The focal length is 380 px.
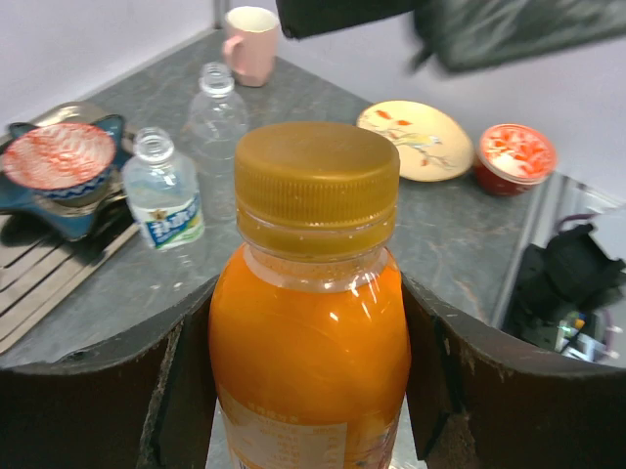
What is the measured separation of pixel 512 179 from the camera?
1.880 feet

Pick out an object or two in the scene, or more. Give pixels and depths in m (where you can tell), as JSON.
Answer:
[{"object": "red bowl", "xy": [515, 156], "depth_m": 0.633}, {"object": "yellow plate", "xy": [416, 140], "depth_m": 0.673}, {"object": "orange-liquid bottle", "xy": [308, 352]}, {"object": "blue star plate", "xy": [73, 224], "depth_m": 0.458}]

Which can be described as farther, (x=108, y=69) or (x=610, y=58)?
(x=108, y=69)

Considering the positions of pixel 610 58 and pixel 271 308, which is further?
pixel 610 58

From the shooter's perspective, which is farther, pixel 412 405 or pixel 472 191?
pixel 472 191

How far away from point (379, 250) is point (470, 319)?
30 mm

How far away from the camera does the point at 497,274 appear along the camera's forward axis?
54.3 centimetres

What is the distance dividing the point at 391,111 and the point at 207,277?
0.451m

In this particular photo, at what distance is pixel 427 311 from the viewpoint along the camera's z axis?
103 mm

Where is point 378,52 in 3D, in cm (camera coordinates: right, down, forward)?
(11.0, -34.1, 70.8)

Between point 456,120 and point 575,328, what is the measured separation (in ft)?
1.357

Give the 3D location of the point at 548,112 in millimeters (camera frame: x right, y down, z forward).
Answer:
(384, -206, 636)

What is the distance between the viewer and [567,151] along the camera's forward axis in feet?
2.175

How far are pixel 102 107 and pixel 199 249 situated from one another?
0.345 meters

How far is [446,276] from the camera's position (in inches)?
20.75

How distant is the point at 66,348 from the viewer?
39.7 centimetres

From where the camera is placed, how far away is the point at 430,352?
0.326ft

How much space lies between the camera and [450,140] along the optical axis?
2.221 feet
